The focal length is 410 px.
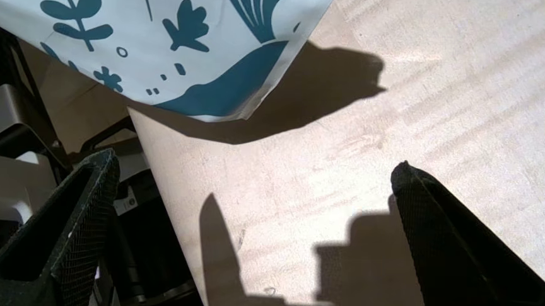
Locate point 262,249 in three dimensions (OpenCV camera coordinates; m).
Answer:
(-0.005, 0.045, 0.192)

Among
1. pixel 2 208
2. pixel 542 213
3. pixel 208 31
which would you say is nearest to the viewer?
pixel 208 31

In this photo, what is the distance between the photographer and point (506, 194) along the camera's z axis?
175 millimetres

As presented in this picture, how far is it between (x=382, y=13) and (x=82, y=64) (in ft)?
0.446

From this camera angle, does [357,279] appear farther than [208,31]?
Yes

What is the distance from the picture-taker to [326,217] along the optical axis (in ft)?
0.617

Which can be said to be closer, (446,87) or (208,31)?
(208,31)

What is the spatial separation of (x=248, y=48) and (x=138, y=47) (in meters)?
0.041

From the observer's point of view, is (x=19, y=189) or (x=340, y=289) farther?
(x=19, y=189)

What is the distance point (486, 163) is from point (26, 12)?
0.187 meters

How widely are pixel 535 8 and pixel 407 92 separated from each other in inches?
2.32

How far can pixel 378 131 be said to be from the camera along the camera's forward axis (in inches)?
7.50

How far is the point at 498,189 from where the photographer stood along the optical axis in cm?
17.6

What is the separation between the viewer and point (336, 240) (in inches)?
7.30

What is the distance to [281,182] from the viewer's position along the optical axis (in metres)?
0.196

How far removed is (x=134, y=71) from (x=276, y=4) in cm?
6.3

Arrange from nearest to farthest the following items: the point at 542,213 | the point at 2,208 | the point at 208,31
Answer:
the point at 208,31 < the point at 542,213 < the point at 2,208

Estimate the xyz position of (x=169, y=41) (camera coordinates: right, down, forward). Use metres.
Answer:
(-0.036, -0.039, 0.140)

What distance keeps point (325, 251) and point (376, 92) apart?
7.6 cm

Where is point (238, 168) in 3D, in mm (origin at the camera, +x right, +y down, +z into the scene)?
(-18, 7, 202)

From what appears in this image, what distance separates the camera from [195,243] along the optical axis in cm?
20.2

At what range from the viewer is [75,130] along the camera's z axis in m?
1.145

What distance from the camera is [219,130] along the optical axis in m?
0.208
